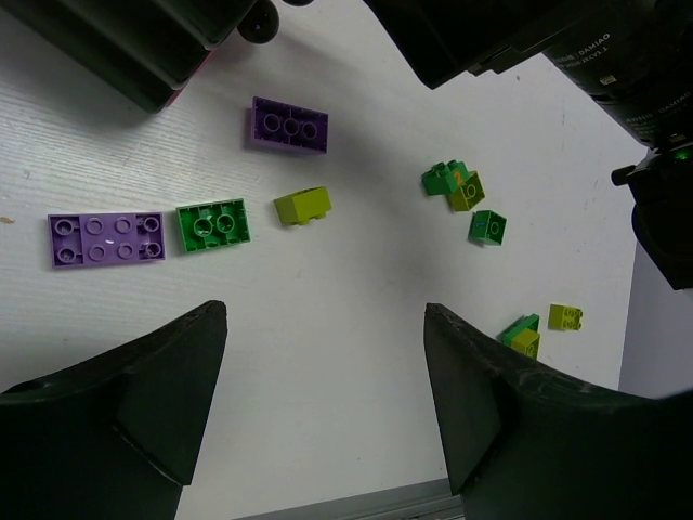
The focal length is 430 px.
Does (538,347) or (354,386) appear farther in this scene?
(538,347)

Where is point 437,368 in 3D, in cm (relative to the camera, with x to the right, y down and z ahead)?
(3.0, 3.1, 12.8)

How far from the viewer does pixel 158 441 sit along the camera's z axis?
0.316 feet

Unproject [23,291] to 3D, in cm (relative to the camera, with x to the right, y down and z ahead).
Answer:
(-19.0, 1.7, 25.4)

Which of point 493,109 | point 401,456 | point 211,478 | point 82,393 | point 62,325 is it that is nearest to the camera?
point 82,393

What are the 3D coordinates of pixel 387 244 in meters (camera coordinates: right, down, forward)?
(0.047, -0.019, 0.411)

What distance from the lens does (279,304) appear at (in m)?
0.35

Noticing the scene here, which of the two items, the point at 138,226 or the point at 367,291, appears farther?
the point at 367,291

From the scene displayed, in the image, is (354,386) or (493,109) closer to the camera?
(354,386)

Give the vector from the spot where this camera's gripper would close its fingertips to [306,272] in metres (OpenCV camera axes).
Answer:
(-0.021, -0.010, 0.214)

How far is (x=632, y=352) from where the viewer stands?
745mm

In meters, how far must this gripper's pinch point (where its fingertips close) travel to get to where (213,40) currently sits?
0.11

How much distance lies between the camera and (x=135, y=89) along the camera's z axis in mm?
253

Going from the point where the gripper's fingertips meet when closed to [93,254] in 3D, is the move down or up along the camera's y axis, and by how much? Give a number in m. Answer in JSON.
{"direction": "up", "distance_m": 0.023}

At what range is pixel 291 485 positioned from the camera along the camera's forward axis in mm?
368

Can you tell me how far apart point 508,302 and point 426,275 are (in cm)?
15.0

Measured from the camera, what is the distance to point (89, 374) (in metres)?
0.08

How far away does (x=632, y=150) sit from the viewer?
0.70m

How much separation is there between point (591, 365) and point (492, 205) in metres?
0.35

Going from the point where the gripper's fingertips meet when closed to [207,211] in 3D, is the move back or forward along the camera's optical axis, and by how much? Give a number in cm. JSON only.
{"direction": "forward", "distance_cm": 15.0}

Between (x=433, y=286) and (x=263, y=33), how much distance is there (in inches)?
11.30

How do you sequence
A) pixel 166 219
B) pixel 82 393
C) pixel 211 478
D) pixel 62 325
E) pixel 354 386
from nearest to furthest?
1. pixel 82 393
2. pixel 62 325
3. pixel 166 219
4. pixel 211 478
5. pixel 354 386

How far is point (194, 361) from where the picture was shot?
119mm

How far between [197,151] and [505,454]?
29.0cm

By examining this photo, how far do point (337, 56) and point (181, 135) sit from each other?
158 millimetres

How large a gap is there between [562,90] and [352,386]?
19.06 inches

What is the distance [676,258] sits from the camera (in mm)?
230
